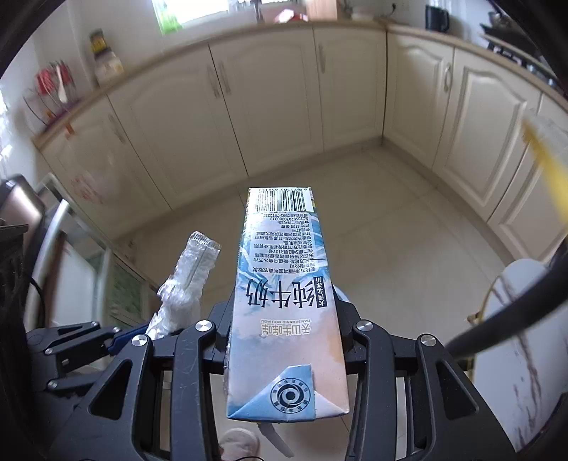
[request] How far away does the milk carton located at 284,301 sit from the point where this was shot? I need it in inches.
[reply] The depth is 3.3 inches.
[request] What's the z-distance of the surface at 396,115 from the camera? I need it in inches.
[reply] Roughly 36.7 inches.
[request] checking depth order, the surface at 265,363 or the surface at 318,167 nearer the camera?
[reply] It looks like the surface at 265,363 is nearer.
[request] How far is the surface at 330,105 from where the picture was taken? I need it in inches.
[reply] About 35.3 inches.
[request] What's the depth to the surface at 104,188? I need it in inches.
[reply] That's 29.1 inches.
